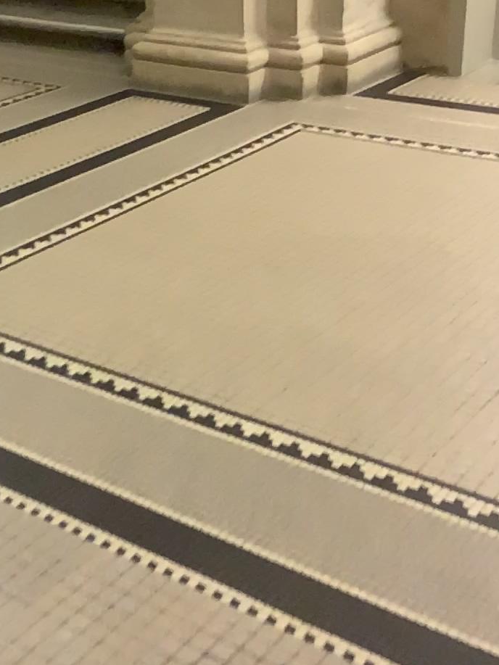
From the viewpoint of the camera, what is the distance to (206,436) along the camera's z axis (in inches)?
110

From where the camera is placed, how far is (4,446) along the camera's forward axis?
2741 mm

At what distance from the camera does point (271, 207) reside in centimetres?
420

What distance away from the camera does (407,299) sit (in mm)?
3472

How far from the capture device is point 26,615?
7.21ft

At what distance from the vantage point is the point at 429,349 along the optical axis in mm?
3189

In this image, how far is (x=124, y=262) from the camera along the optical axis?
12.3 ft

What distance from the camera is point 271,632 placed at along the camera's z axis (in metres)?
2.17

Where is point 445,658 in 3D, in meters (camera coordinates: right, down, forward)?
(0.34, 0.57, 2.09)

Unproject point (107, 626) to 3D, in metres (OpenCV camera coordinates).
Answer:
(-0.26, 0.55, 2.18)

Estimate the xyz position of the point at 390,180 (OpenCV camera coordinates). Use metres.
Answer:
(0.54, -0.59, 4.49)

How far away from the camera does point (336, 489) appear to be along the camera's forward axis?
258 cm
